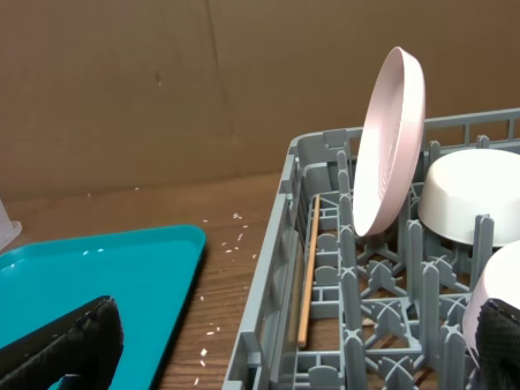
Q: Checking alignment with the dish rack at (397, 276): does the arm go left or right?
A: right
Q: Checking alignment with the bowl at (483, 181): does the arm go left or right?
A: right
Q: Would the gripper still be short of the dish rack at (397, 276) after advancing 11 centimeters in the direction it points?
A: Yes
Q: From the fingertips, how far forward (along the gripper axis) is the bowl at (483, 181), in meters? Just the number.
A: 0.219
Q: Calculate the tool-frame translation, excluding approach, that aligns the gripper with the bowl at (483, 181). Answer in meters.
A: right by 0.158; down by 0.062
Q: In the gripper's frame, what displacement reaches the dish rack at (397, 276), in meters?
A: right by 0.094; down by 0.162; forward by 0.218
